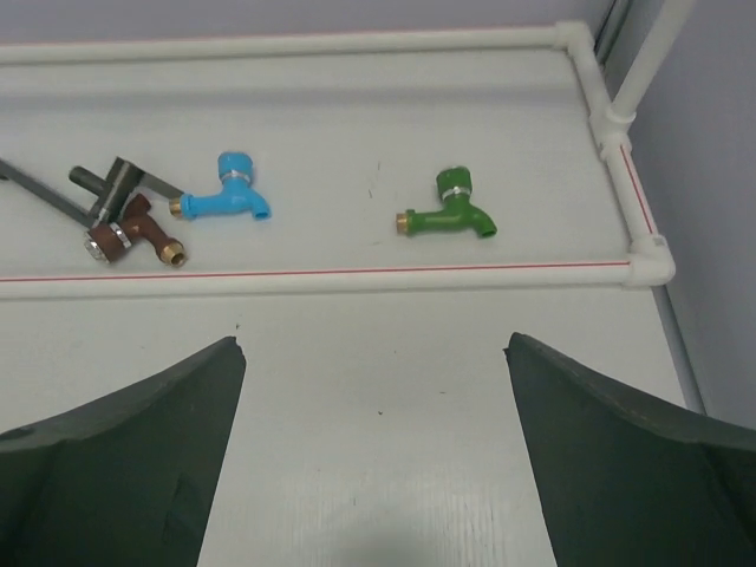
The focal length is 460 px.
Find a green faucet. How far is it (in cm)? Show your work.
Position in the image: (457, 215)
Opposite edges: (446, 230), (447, 168)
Apparent span = √((447 − 446)² + (230 − 168)²) = 62 px
Physical span ≈ 7.0 cm
Distance = focal length × physical span / apparent span = 460 × 7.0 / 62 = 51.9 cm
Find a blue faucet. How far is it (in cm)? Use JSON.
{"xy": [238, 197], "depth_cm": 51.0}
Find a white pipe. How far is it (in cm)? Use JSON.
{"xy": [631, 85], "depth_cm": 48.7}
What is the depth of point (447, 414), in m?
0.413
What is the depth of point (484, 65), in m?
0.643
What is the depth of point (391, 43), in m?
0.662
